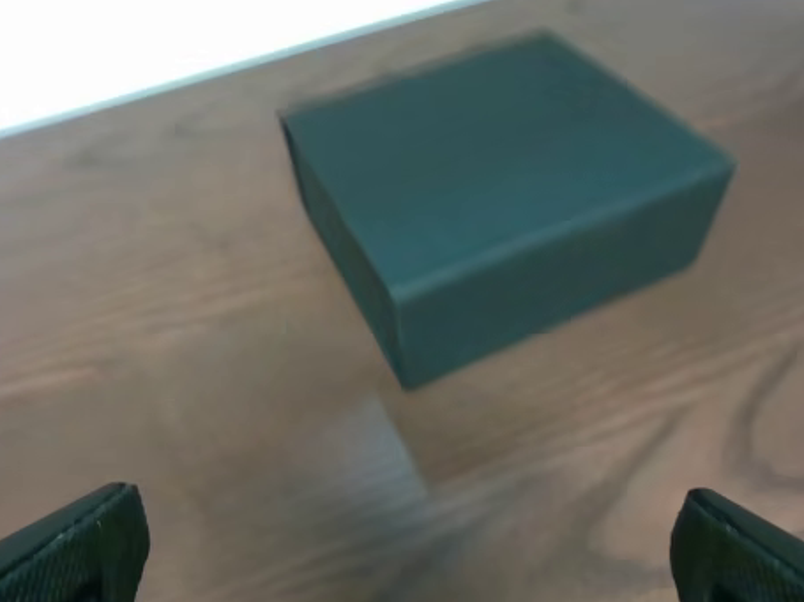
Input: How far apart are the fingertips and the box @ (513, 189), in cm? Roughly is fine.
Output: 23 cm
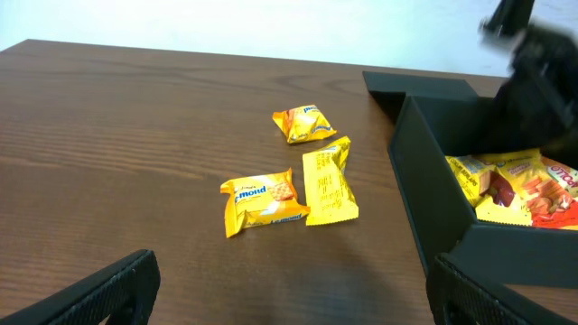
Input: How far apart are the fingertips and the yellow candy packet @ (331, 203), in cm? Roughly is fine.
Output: 19 cm
